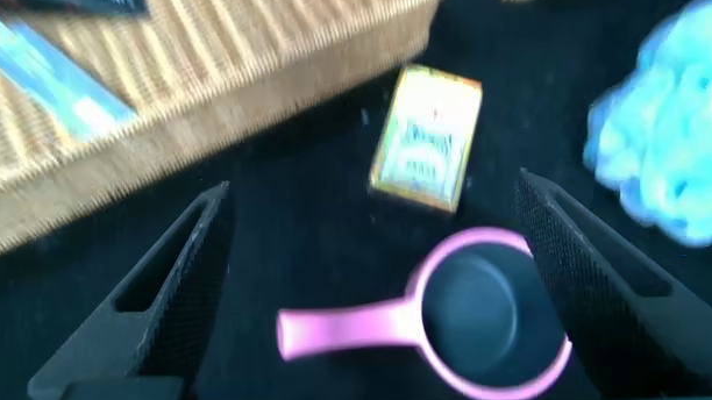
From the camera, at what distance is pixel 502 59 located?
31.0cm

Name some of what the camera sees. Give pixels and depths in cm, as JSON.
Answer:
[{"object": "pink saucepan", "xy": [479, 320], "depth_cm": 25.0}]

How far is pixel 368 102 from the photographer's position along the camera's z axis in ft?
0.953

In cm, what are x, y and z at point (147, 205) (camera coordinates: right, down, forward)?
(-14.6, 0.4, 25.7)

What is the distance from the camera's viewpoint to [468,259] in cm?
25.9

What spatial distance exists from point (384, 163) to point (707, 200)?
18.9 cm

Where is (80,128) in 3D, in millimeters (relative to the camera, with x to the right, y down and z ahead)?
(-184, -48, 244)

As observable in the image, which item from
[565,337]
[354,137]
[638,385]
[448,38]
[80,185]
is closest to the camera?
[638,385]

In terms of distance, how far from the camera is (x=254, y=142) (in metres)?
0.275

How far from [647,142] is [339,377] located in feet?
0.781

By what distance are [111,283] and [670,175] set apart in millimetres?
356

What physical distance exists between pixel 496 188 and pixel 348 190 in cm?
10.8

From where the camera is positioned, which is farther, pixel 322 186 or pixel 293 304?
pixel 322 186

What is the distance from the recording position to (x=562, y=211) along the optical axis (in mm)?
99

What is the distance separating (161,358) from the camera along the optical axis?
70 mm

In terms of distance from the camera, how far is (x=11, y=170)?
0.620 feet

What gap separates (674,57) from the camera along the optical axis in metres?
0.235

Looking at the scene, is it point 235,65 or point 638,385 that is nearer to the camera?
point 638,385
